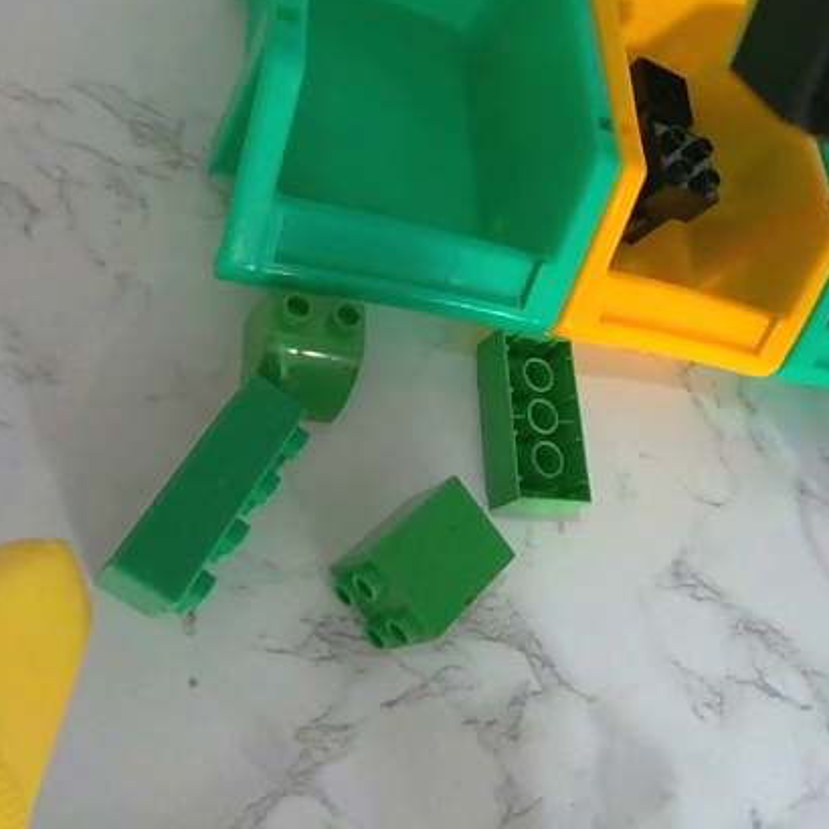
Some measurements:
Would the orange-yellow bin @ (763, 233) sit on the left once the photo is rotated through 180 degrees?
yes
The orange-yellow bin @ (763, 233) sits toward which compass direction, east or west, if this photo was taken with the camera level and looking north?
east
